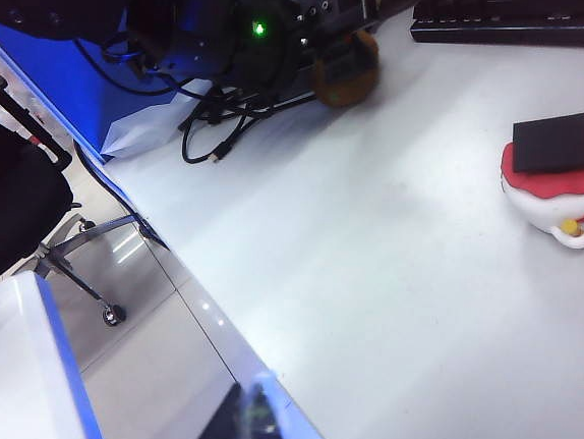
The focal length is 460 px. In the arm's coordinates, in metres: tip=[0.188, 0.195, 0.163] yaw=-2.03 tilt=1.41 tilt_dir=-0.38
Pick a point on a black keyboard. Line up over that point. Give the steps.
Black keyboard: pixel (535, 5)
Spot straight below the gripper: below the image
Gap right in the image ≈ 0.159 m
Gap up in the image ≈ 0.317 m
Image right, in the arm's axes = (cos(yaw), sin(yaw)) = (cos(-2.03), sin(-2.03)) = (-0.443, -0.896)
Image up, in the arm's axes = (-sin(yaw), cos(yaw)) = (0.896, -0.443)
Move = gap right * image right + gap up * image up = 0.159 * (-0.443, -0.896) + 0.317 * (0.896, -0.443) = (0.214, -0.283) m
Target = tip + move = (0.188, 0.195) + (0.214, -0.283) = (0.402, -0.088) m
Distance to move = sqrt(0.214^2 + (-0.283)^2) = 0.355 m
Lined up to begin with (within 0.02 m)? 0.355 >= 0.02, so no
